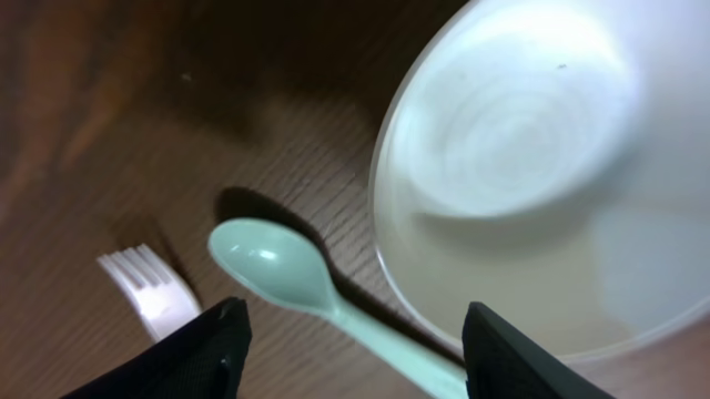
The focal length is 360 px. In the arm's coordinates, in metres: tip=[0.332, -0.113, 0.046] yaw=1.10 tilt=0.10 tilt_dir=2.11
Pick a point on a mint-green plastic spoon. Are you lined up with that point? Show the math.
Mint-green plastic spoon: at (279, 266)
Spot straight below the gripper: (344, 233)
Offset right in the picture ≈ -0.026 m
Offset up in the picture ≈ -0.011 m
Picture right, in the arm's axes = (cos(yaw), sin(yaw)) = (cos(1.10), sin(1.10)) = (0.454, 0.891)
Picture up, in the arm's axes = (-sin(yaw), cos(yaw)) = (-0.891, 0.454)
Move = offset right · picture right + offset up · picture up = -0.026 · (0.454, 0.891) + (-0.011) · (-0.891, 0.454) = (-0.002, -0.028) m
Goal = tip + move = (0.332, -0.113) + (-0.002, -0.028) = (0.330, -0.141) m
Length of the move = √((-0.002)² + (-0.028)²) = 0.028 m
Lined up (within 0.02 m)? 0.028 ≥ 0.02, so no
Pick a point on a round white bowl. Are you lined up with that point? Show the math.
Round white bowl: at (521, 166)
Spot straight below the gripper: (344, 233)
Offset right in the picture ≈ 0.069 m
Offset up in the picture ≈ 0.030 m
Picture right, in the arm's axes = (cos(yaw), sin(yaw)) = (cos(1.10), sin(1.10)) = (0.454, 0.891)
Picture up, in the arm's axes = (-sin(yaw), cos(yaw)) = (-0.891, 0.454)
Move = offset right · picture right + offset up · picture up = 0.069 · (0.454, 0.891) + 0.030 · (-0.891, 0.454) = (0.005, 0.075) m
Goal = tip + move = (0.332, -0.113) + (0.005, 0.075) = (0.337, -0.038) m
Length of the move = √(0.005² + 0.075²) = 0.075 m
Lined up (within 0.02 m)? 0.075 ≥ 0.02, so no
